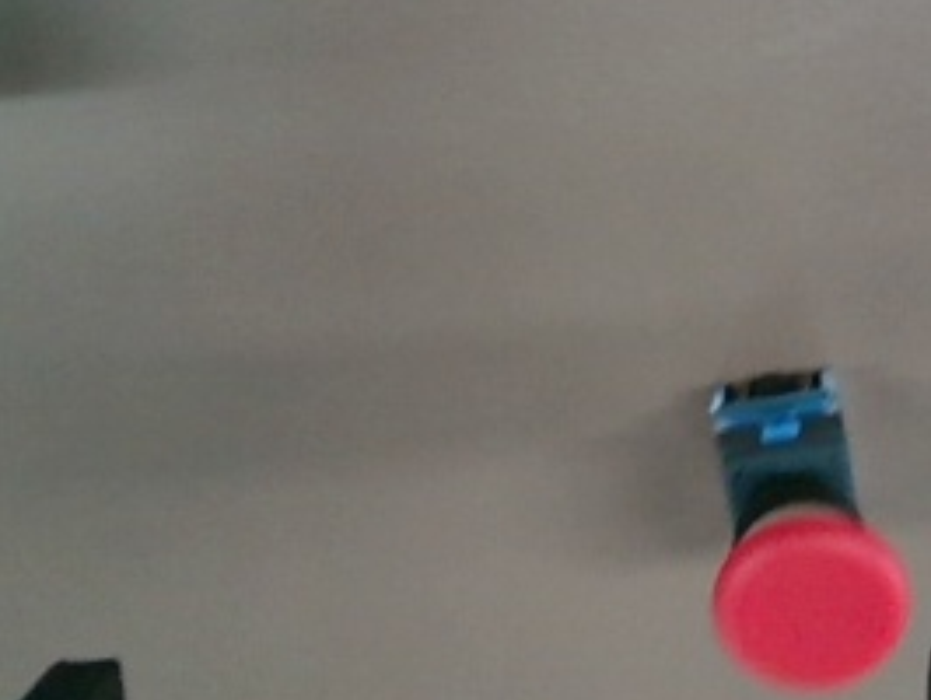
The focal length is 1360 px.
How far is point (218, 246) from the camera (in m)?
0.32
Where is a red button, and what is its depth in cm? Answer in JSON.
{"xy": [813, 593], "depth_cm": 26.4}
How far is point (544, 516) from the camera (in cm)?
34.0
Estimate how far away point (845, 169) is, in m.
0.32
